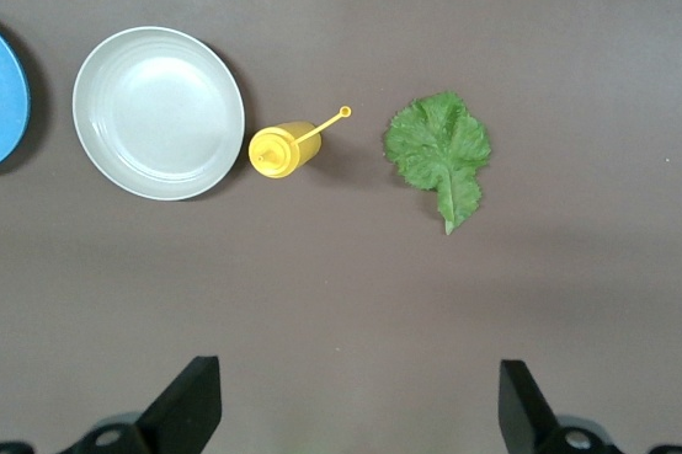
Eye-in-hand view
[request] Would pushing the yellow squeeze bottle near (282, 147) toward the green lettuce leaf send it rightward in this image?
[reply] Yes
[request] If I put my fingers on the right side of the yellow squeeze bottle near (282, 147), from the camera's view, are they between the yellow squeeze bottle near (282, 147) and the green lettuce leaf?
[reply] Yes
